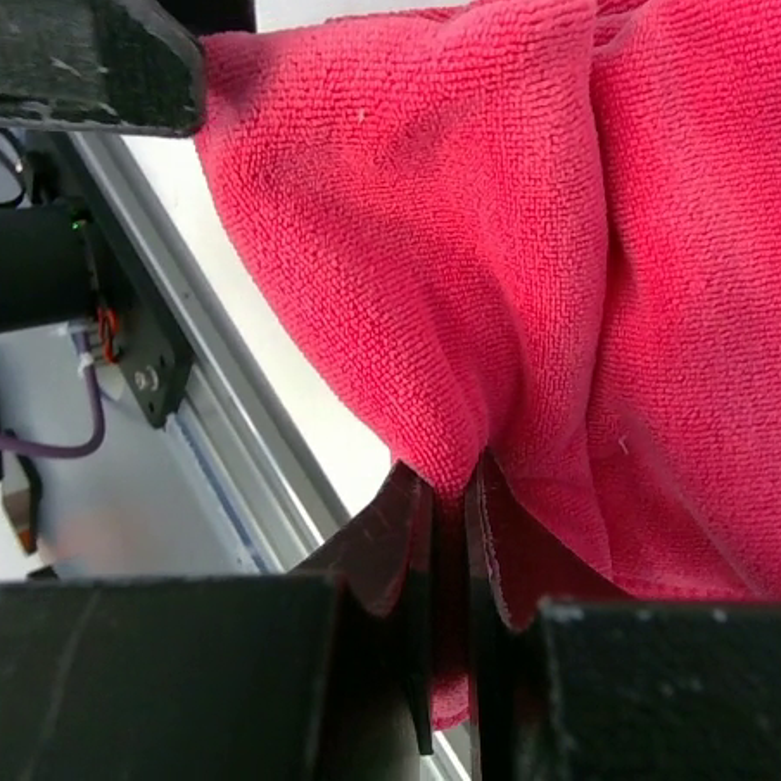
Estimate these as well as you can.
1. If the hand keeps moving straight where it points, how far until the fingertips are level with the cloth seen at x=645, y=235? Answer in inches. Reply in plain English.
The axial distance from the jaws to the cloth seen at x=645, y=235 is 0.7 in.
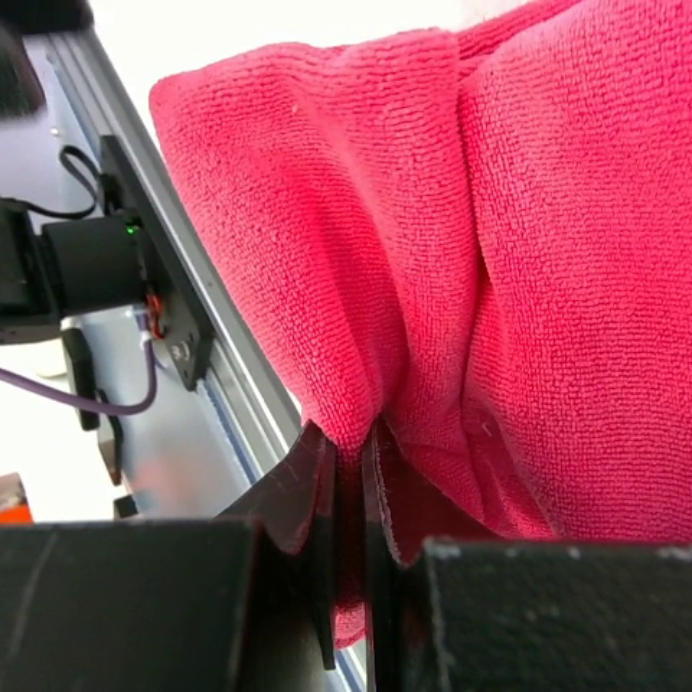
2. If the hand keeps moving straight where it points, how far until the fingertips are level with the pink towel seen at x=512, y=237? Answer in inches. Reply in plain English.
The axial distance from the jaws to the pink towel seen at x=512, y=237 is 0.3 in.
